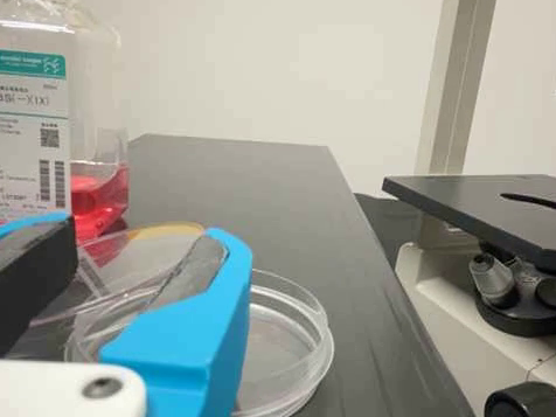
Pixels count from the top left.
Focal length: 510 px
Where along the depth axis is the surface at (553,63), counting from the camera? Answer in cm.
99.3 centimeters
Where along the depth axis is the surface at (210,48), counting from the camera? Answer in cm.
101.4 centimeters
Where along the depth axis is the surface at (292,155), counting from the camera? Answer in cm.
59.3 centimeters
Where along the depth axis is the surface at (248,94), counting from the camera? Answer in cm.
104.0 centimeters
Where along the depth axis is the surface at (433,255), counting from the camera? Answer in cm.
43.0 centimeters
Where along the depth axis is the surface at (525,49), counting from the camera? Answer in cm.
98.7 centimeters
